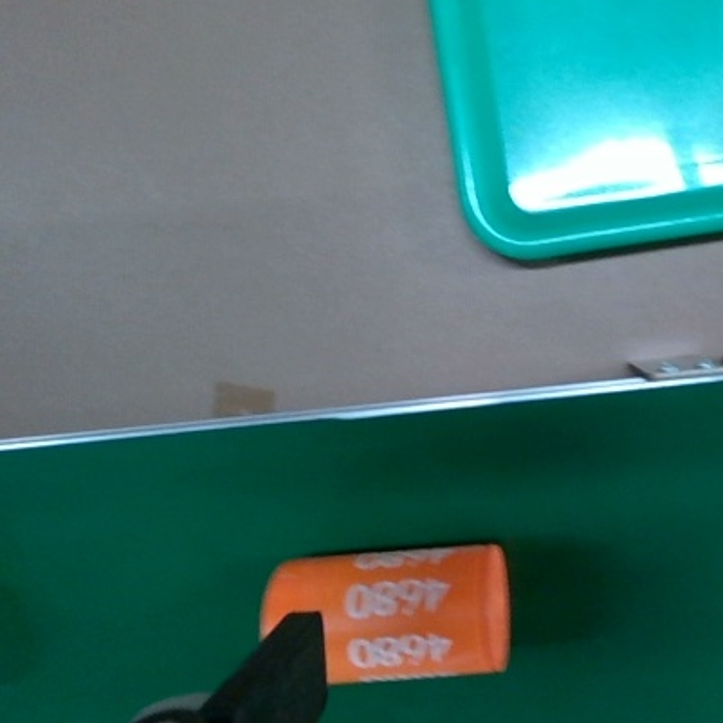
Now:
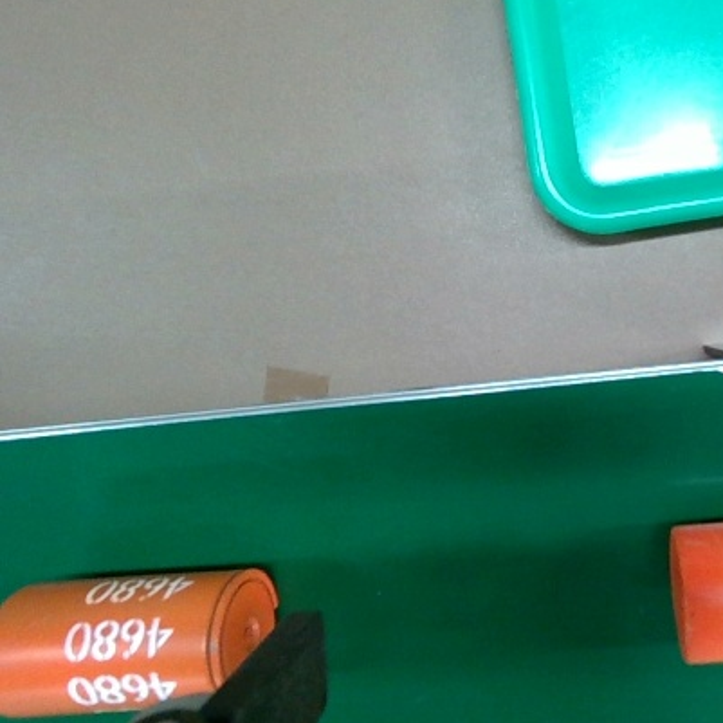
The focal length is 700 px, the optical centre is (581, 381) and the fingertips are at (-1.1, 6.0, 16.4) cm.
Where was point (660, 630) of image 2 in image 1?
[600, 627]
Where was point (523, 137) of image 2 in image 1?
[455, 169]
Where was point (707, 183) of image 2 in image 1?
[627, 212]
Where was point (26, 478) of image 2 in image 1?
out of view
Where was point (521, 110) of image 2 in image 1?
[453, 144]
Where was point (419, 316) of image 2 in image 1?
[360, 334]
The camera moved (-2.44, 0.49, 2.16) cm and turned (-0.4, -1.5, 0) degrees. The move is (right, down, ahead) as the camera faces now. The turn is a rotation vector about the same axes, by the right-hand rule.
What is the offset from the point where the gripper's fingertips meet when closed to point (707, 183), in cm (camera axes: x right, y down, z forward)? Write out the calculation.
Same point in image 1: (627, 212)
Lens distortion: small
With the camera's turn undone = (627, 212) rotated by (0.4, 1.5, 0) degrees = (646, 206)
Disparity in x = 646 − 707 = -61 px
Pixels from centre = 646 − 581 = 65 px
Depth = (focal length × move right − pixels from centre × move ahead) ÷ disparity = (700 × (-2.44) − 65 × 2.16) ÷ (-61) = (-1708 − 140.4) ÷ (-61) = -1848.4 ÷ (-61) = 30.3 cm
Right of the camera = (x − centre x) × depth ÷ focal length = (707 − 581) × 30.3 ÷ 700 = 5.5 cm
Down from the camera = (y − centre y) × depth ÷ focal length = (183 − 381) × 30.3 ÷ 700 = -8.6 cm
Offset = (right, down, depth) − fingertips = (5.5, -8.6, 30.3) − (-1.1, 6.0, 16.4) = (6.6, -14.6, 13.9) cm
Between the fingers? no
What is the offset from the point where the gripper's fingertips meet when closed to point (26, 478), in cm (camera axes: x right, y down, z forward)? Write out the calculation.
Same point in image 1: out of view, so can't triangulate
Estimated depth ≈ 25.3 cm
Right of the camera ≈ -20.3 cm
Down from the camera ≈ 3.6 cm
Offset = (right, down, depth) − fingertips = (-20.3, 3.6, 25.3) − (-1.1, 6.0, 16.4) = (-19.2, -2.4, 8.9) cm
Between the fingers? no
